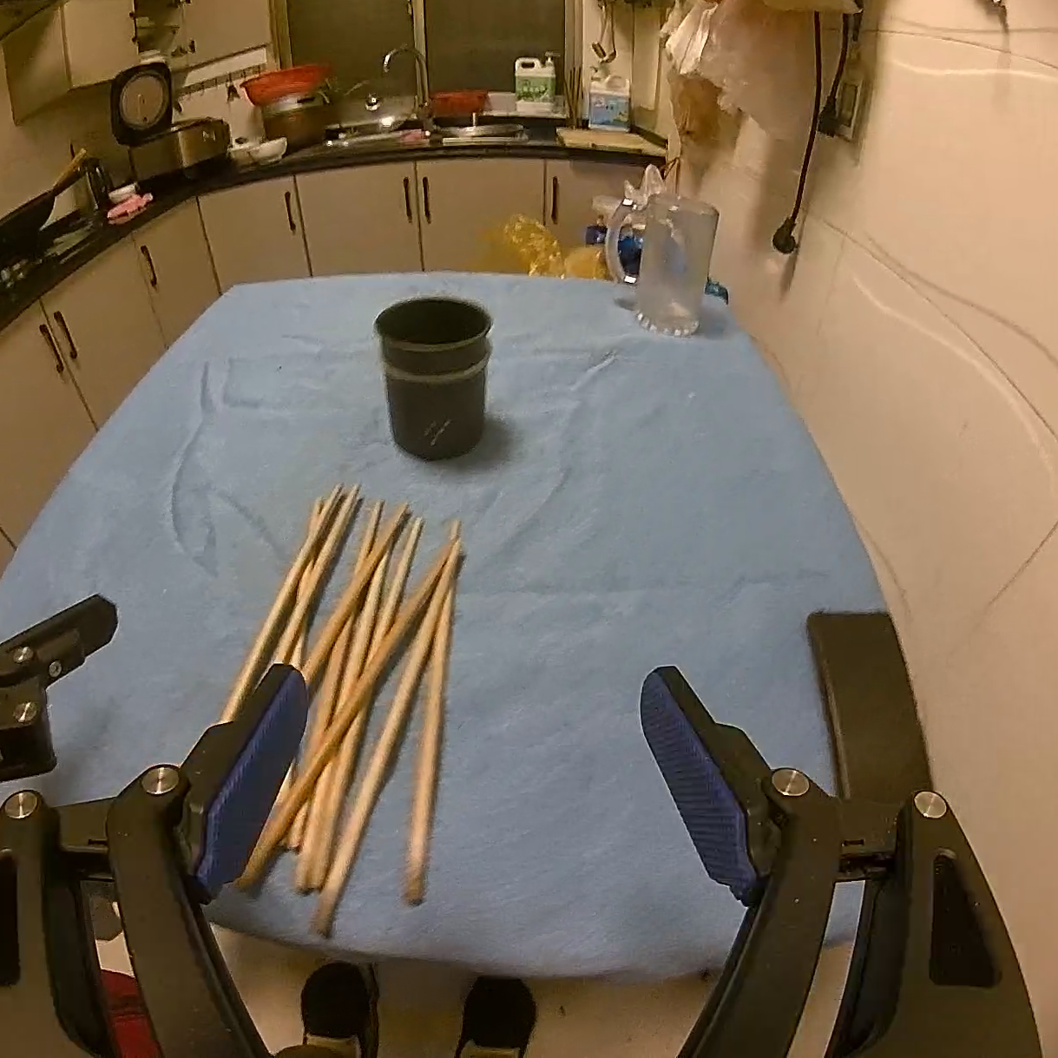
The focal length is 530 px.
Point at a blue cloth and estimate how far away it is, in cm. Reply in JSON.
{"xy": [649, 511], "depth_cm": 40.8}
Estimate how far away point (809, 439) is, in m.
0.457
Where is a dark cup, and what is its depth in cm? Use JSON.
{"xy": [432, 397], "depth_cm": 42.7}
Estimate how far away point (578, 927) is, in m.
0.225
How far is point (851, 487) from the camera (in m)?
0.485
